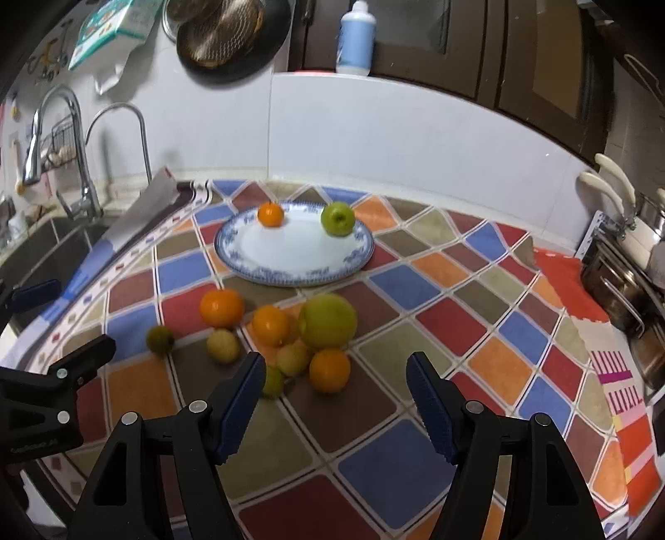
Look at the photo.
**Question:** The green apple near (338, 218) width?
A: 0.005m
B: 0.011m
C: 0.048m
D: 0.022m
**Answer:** C

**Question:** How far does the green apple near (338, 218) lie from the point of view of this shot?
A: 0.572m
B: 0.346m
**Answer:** B

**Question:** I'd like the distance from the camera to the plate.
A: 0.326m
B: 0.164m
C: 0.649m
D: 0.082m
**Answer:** A

